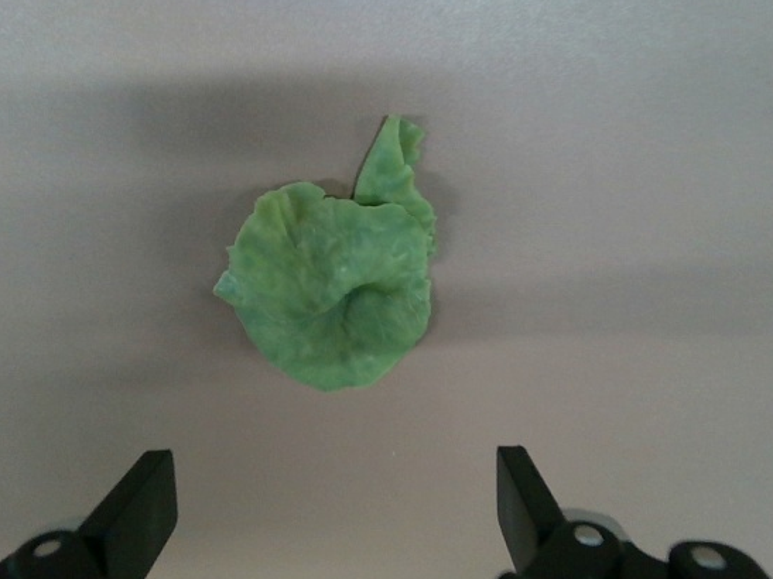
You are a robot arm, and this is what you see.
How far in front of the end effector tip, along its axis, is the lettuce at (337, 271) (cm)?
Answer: The lettuce at (337, 271): 7.7 centimetres.
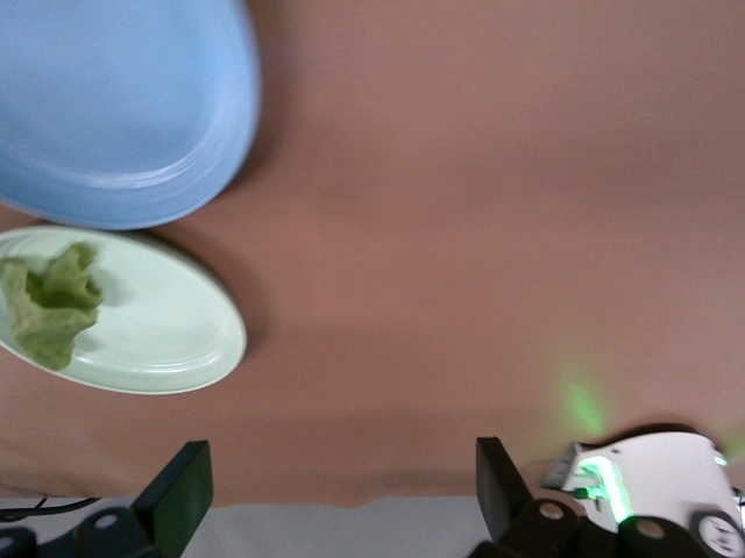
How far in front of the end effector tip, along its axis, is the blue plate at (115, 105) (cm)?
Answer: The blue plate at (115, 105): 9.6 centimetres.
